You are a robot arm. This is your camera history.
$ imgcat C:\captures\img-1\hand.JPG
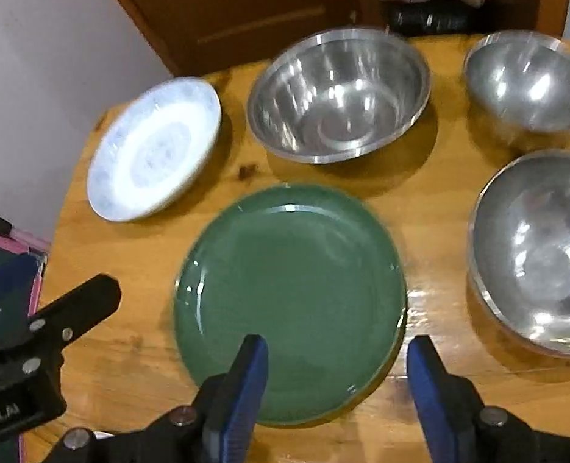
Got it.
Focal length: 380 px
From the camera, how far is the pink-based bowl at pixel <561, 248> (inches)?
~7.2in

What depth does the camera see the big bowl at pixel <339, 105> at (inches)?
~12.7in

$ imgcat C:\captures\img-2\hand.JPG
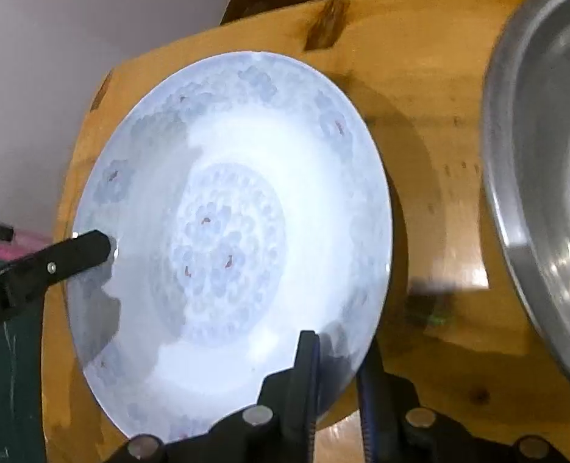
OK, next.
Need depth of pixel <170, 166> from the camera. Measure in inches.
~7.5in

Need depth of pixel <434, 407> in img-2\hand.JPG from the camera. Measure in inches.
~4.4in

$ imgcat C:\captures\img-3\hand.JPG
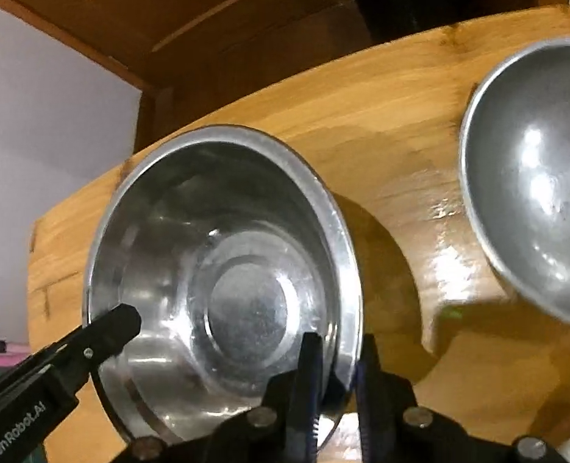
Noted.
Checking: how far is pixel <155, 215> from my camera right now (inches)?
~7.4in

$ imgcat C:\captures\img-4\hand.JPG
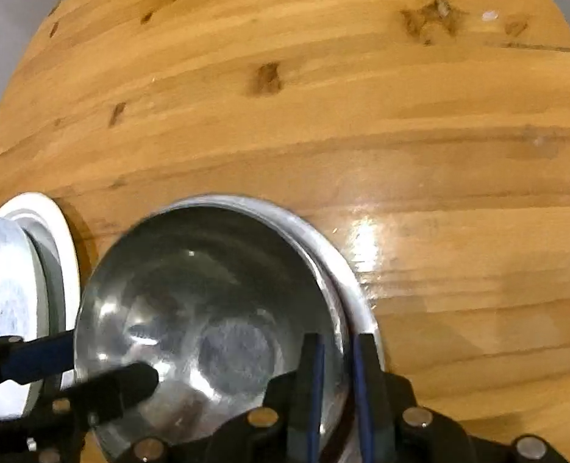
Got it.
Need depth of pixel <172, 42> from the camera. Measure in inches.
~11.8in

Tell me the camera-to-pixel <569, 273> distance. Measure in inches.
~6.1in

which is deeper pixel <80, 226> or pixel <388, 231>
pixel <80, 226>

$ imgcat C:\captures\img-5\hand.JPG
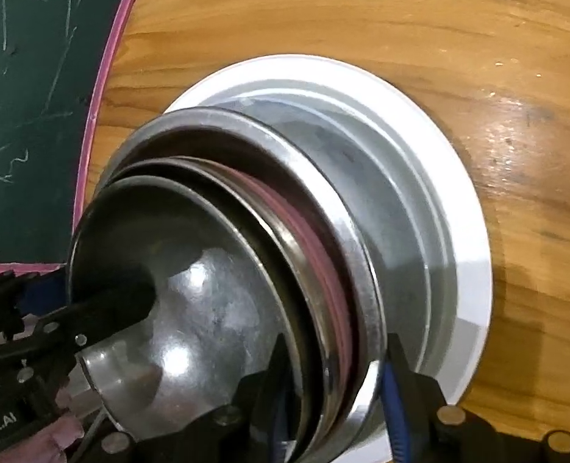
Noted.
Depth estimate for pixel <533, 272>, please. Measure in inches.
~5.3in

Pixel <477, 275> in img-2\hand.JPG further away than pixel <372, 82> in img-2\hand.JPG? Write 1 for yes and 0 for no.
0

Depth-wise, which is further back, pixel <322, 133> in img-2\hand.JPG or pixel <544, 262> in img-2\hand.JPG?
pixel <322, 133> in img-2\hand.JPG

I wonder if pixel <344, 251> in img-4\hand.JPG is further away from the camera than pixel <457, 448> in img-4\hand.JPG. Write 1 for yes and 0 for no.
1

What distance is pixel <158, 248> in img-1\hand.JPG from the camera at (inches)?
~13.6in

